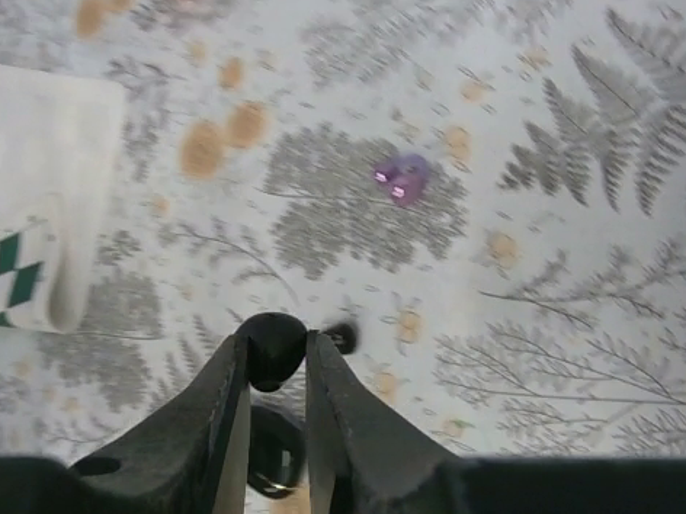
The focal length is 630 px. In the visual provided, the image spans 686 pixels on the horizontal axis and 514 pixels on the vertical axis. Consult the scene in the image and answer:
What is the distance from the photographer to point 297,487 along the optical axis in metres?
0.354

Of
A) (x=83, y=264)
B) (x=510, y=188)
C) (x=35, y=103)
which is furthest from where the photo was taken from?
(x=35, y=103)

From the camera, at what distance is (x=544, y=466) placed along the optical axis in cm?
3.4

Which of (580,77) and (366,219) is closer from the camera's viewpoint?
(580,77)

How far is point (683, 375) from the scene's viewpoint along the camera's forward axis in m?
0.267

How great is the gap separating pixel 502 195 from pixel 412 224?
48mm

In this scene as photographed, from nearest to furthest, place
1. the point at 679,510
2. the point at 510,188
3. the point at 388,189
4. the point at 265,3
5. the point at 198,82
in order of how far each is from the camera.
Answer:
the point at 679,510 < the point at 510,188 < the point at 388,189 < the point at 265,3 < the point at 198,82

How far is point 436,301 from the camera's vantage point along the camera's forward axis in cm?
32.4

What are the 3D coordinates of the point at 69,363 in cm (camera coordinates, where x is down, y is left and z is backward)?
(8.5, 21.9, -48.1)

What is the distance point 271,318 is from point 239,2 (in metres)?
0.321

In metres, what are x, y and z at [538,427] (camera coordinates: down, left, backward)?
(0.078, -0.088, -0.295)

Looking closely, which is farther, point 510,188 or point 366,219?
point 366,219

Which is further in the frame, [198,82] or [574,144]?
[198,82]

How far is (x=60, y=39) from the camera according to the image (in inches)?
20.15

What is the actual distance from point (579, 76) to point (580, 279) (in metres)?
0.092

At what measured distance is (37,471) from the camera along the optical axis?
31 mm

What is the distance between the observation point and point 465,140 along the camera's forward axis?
0.322 m

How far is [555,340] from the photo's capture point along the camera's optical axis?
0.294m

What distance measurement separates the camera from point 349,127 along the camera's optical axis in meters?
0.358

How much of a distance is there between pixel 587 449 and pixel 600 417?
0.015m

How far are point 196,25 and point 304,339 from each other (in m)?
0.345

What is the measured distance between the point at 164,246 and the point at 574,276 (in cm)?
26.7

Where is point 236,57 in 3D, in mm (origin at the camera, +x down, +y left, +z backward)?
(-130, 70, -405)
